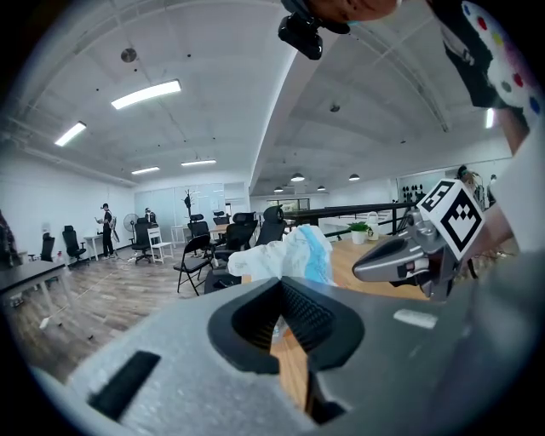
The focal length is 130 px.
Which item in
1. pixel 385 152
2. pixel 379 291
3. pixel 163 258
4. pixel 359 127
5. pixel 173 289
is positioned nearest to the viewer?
pixel 379 291

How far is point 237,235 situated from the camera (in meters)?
1.671

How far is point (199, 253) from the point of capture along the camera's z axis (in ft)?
10.249

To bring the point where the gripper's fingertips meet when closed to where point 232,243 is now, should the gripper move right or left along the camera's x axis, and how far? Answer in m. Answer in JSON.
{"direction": "left", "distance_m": 0.622}

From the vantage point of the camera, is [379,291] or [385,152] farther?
[385,152]

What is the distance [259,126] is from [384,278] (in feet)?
14.556

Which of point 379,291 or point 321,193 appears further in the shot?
point 321,193

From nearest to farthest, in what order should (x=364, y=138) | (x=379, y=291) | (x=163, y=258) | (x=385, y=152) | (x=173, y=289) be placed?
(x=379, y=291) → (x=173, y=289) → (x=163, y=258) → (x=364, y=138) → (x=385, y=152)

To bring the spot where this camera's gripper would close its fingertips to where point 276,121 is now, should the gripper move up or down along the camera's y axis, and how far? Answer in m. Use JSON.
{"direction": "up", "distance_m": 1.254}

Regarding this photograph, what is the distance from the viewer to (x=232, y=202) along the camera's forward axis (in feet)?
17.150

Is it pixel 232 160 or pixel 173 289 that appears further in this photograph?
pixel 232 160

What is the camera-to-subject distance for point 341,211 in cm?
115.2

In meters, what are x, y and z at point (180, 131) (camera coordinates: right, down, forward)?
(-2.750, -2.400, 2.769)

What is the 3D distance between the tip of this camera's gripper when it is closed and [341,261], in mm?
620

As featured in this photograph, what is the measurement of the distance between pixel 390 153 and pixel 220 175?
7.433 m

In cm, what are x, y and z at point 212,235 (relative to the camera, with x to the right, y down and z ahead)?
(-124.7, 38.2, 230.0)

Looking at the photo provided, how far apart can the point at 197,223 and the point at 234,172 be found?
3.145 metres

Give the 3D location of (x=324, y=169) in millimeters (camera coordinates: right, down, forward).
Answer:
(2381, -2350, 6065)

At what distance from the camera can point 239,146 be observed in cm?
451.6

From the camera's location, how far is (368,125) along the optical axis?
3162mm

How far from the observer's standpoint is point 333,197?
6.046 m

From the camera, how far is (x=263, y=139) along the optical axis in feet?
6.048

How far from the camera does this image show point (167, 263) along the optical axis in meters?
2.374

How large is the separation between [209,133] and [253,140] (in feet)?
5.032

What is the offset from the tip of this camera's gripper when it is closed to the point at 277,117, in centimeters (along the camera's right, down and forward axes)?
(-1.3, -125.5, 125.0)

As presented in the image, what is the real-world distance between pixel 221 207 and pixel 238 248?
3.653 m

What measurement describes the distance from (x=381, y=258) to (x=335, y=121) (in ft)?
14.760
